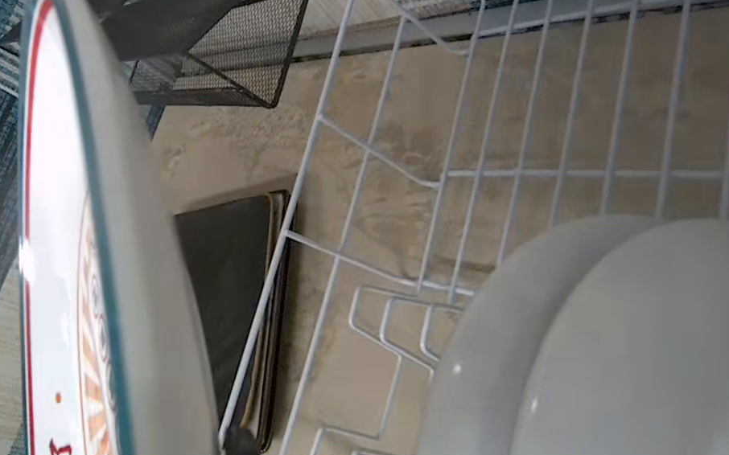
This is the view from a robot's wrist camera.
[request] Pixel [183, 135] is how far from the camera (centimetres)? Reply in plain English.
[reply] Close to 70.7 centimetres.
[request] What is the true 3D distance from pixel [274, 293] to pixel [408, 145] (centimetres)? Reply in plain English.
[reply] 16.4 centimetres or so.
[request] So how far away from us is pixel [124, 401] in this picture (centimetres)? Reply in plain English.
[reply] 6.0 centimetres.
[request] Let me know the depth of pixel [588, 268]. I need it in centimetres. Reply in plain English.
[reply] Approximately 21.6 centimetres.
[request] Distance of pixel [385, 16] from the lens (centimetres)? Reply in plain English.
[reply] I'd say 55.9 centimetres.
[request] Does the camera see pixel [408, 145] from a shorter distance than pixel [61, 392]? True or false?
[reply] False.
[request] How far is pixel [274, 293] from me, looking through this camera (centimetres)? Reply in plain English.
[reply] About 47.6 centimetres from the camera.
